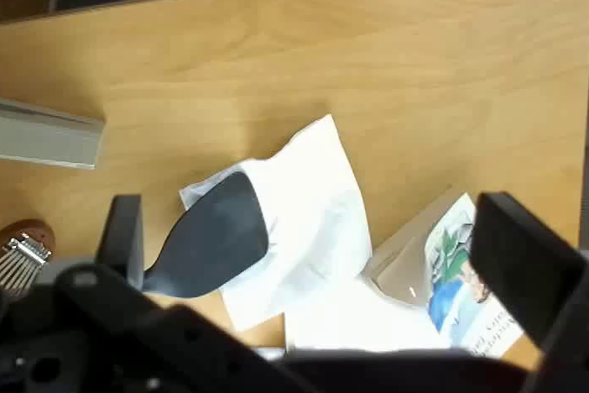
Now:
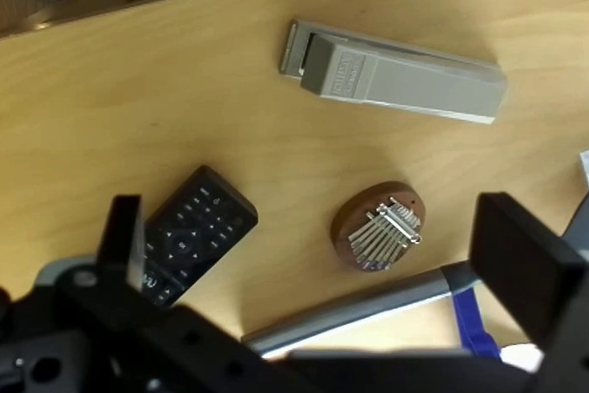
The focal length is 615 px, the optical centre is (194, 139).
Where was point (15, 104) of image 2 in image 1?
out of view
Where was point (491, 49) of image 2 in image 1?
[99, 109]
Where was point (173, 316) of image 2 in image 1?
on the gripper
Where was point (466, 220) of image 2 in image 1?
[91, 249]
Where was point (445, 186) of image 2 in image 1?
[73, 221]
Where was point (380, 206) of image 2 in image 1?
[11, 241]
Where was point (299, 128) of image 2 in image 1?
out of view
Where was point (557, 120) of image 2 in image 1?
[158, 165]
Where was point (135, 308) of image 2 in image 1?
on the gripper
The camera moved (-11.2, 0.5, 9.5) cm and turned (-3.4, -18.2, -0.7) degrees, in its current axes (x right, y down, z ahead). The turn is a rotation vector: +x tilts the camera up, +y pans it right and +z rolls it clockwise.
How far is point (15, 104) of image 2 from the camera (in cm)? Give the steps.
Same point in image 1: out of view, so can't triangulate
Depth ≈ 42.3 cm
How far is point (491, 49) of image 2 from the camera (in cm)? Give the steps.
Same point in image 1: (99, 109)
Lens distortion: small
Without the rotation = (99, 109) rotated by (3.4, 18.2, 0.7) degrees = (297, 72)
Shift in x = 297 - 491 = -194 px
Pixels from centre = 297 - 194 = 103 px
Depth = (focal length * move right - pixels from centre * move ahead) / shift = (615 * (-11.2) - 103 * 9.5) / (-194) = (-6888 - 978.5) / (-194) = -7866.5 / (-194) = 40.5 cm
